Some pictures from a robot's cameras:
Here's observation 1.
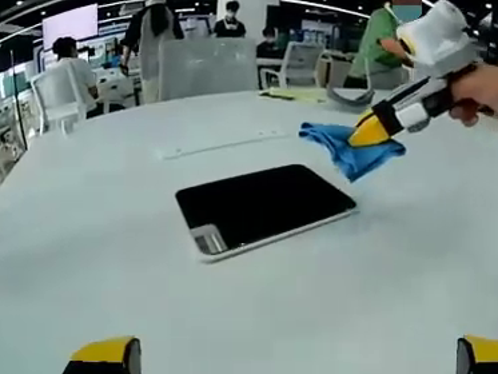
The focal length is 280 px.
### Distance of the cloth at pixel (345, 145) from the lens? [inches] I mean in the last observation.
12.4in

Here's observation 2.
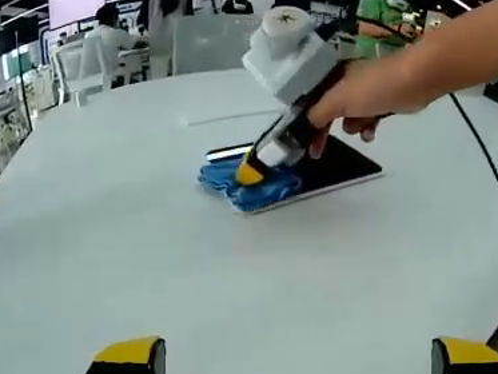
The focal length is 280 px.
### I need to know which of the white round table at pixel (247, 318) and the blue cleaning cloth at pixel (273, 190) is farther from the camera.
the blue cleaning cloth

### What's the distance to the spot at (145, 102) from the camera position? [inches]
30.6in

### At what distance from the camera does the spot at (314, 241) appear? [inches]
11.3in

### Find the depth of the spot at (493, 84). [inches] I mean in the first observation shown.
7.8in

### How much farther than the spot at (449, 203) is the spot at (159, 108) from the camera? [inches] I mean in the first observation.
23.1in

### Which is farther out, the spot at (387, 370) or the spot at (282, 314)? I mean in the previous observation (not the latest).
the spot at (282, 314)

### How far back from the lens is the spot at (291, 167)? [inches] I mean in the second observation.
16.0in

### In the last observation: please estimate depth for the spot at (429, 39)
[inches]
6.8in

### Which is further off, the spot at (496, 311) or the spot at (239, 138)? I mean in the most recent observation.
the spot at (239, 138)

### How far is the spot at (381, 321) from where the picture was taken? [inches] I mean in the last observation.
7.9in

